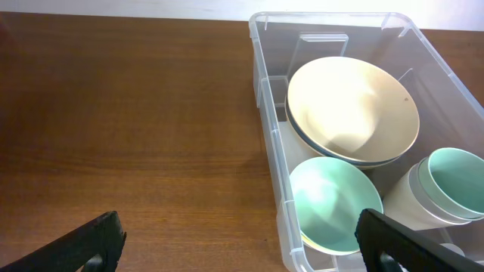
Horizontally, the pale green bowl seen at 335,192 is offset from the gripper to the right.
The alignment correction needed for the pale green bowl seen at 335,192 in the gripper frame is 134 mm right and 155 mm down.
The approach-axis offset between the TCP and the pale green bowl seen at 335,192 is 212 mm.
